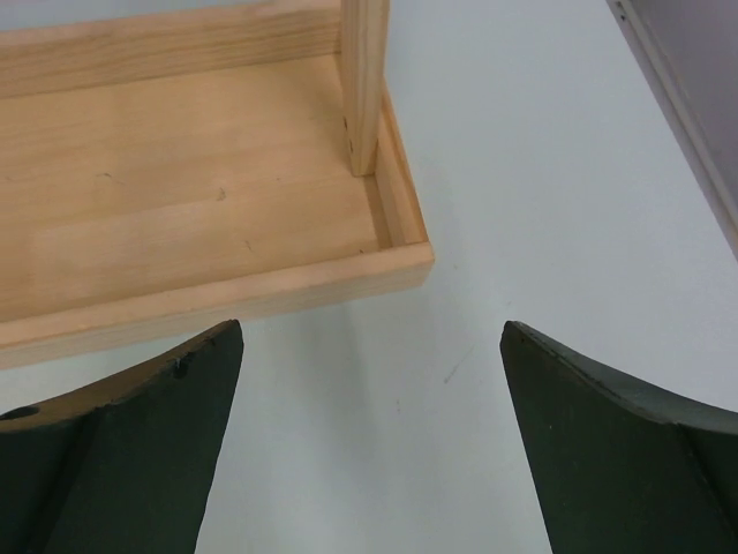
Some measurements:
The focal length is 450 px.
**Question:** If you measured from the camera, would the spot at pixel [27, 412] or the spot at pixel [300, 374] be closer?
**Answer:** The spot at pixel [27, 412], by the look of it.

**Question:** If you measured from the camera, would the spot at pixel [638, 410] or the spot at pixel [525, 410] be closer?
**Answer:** The spot at pixel [638, 410], by the look of it.

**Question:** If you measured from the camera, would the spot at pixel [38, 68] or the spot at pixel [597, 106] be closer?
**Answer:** The spot at pixel [38, 68], by the look of it.

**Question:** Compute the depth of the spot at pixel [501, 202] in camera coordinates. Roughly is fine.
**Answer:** The depth is 369 mm.

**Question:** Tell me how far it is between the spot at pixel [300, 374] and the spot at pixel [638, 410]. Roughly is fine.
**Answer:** About 261 mm apart.

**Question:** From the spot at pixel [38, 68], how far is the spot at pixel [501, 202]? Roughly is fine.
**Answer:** Looks like 377 mm.

